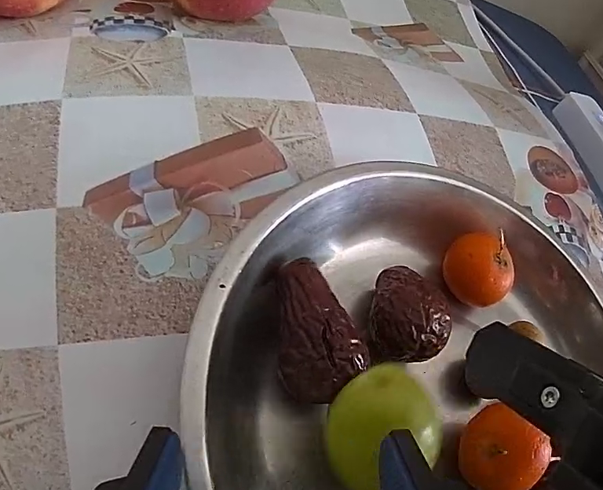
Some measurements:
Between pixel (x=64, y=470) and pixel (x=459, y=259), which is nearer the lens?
In the comparison between pixel (x=459, y=259) and pixel (x=64, y=470), the closer to the camera is pixel (x=64, y=470).
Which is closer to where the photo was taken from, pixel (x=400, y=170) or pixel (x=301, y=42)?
The nearer to the camera, of pixel (x=400, y=170) and pixel (x=301, y=42), is pixel (x=400, y=170).
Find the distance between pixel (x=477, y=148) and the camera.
Pixel (x=477, y=148) appears at a camera distance of 29.7 cm.
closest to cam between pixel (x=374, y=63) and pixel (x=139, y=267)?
Of pixel (x=374, y=63) and pixel (x=139, y=267), nearest the camera position is pixel (x=139, y=267).
